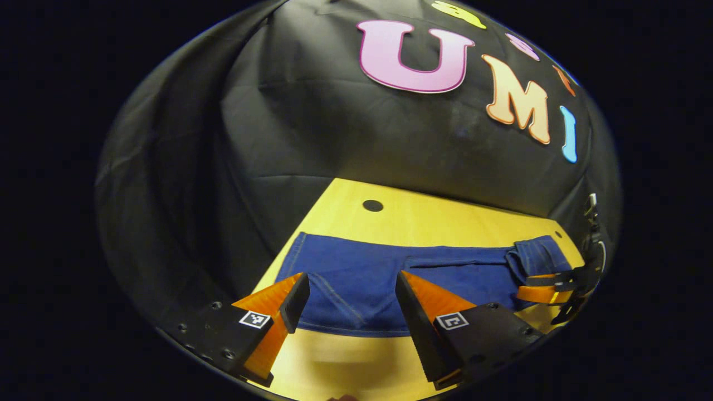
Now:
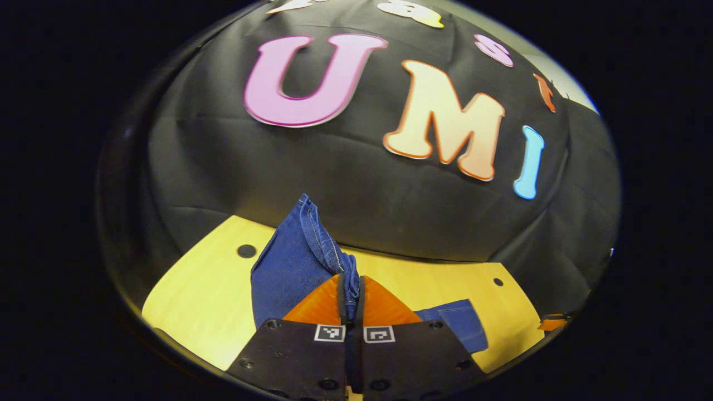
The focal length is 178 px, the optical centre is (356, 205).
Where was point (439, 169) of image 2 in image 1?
[518, 132]
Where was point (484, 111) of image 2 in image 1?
[536, 93]
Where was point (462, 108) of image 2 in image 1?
[524, 91]
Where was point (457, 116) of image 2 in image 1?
[522, 96]
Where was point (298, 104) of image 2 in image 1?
[422, 76]
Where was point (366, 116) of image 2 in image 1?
[473, 90]
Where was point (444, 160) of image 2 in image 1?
[521, 126]
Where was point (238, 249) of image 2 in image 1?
[364, 205]
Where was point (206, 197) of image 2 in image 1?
[307, 160]
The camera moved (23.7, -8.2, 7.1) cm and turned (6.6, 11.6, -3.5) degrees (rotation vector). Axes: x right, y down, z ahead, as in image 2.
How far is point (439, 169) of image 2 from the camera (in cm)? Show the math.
Match in image 1: (518, 132)
Lens distortion: too large to triangulate
Depth ≈ 36.8 cm
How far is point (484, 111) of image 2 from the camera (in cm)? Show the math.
Match in image 1: (536, 93)
Lens distortion: too large to triangulate
Depth ≈ 30.1 cm
